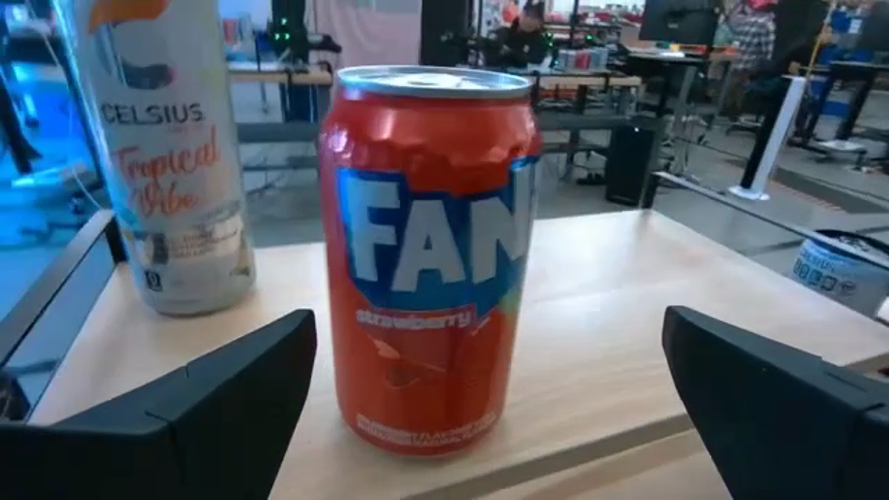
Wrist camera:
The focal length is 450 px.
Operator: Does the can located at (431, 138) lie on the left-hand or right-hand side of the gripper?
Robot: left
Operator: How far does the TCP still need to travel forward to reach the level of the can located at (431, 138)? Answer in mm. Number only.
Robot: 15
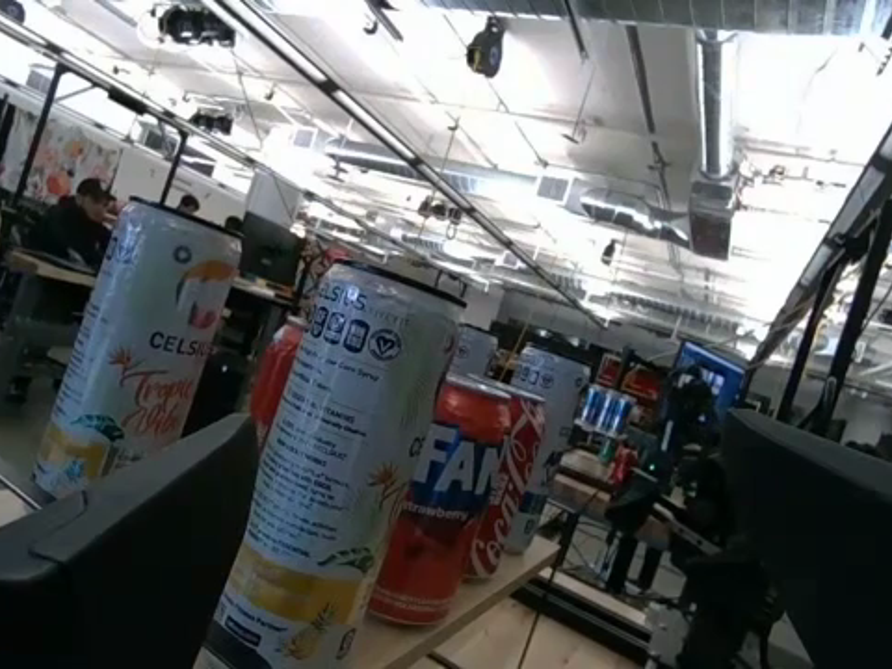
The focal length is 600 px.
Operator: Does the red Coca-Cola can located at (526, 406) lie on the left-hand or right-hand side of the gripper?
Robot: right
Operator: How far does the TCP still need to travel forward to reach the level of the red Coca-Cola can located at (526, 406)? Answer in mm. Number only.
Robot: 238
